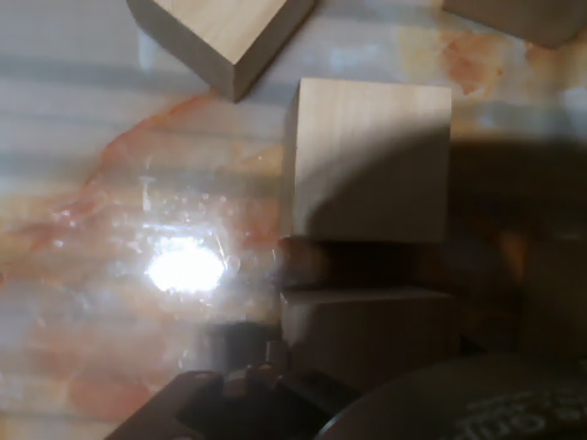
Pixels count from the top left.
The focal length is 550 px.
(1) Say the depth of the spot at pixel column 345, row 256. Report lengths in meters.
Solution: 0.267 m
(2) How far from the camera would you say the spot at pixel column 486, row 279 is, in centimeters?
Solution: 27.3 cm
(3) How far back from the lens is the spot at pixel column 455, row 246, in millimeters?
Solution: 273 mm
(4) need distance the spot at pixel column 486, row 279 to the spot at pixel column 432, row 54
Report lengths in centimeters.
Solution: 11.4 cm
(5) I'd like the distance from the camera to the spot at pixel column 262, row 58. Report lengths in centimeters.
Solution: 24.6 cm
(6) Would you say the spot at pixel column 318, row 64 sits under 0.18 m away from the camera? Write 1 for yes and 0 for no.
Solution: 0
